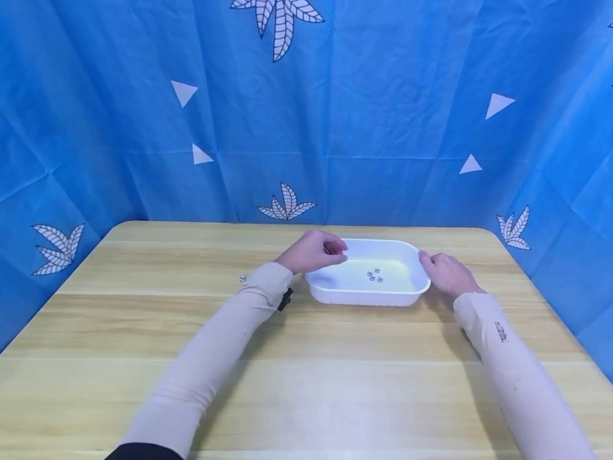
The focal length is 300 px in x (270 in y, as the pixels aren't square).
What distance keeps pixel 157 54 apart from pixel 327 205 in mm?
474

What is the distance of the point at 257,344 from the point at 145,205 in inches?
20.05

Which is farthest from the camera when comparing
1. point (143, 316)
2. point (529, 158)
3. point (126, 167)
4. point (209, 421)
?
point (126, 167)

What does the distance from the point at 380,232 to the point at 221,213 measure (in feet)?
1.380

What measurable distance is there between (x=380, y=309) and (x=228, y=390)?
0.311 metres

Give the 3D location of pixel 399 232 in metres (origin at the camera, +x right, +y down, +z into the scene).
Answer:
(0.244, 0.008, 0.783)

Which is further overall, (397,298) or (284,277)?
(397,298)

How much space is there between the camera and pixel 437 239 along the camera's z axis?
0.767 m

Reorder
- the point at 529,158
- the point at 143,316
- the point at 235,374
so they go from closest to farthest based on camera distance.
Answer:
the point at 235,374 < the point at 143,316 < the point at 529,158

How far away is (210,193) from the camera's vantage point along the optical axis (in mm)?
764

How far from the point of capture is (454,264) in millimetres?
569

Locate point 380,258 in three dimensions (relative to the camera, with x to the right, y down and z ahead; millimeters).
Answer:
(177, 76, 710)

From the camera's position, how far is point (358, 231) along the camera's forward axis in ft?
2.575

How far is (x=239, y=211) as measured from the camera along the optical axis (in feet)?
2.629

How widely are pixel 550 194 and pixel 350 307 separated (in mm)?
471

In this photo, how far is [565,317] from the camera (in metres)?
0.565

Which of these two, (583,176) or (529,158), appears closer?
(583,176)

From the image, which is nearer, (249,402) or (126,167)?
(249,402)

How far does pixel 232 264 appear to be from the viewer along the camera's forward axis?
0.659 metres

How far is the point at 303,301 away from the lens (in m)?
0.600

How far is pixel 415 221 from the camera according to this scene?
2.636 ft

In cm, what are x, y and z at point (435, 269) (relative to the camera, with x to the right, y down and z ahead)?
(24.8, 8.5, 57.0)

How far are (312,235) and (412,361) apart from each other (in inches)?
11.42
